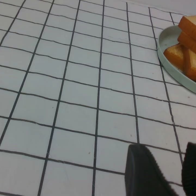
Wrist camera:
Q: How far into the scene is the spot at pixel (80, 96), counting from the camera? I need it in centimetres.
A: Measured from the camera, the spot at pixel (80, 96) is 29.6 cm away.
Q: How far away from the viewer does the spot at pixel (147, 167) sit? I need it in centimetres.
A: Seen from the camera, the spot at pixel (147, 167) lies at a depth of 9.7 cm.
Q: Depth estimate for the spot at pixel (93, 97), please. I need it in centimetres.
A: The spot at pixel (93, 97) lies at roughly 30.1 cm from the camera.
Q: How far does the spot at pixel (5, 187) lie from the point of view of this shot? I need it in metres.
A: The depth of the spot at pixel (5, 187) is 0.199 m.
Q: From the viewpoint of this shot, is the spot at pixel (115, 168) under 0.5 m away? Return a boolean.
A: True
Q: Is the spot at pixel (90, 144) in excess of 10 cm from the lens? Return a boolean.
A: True
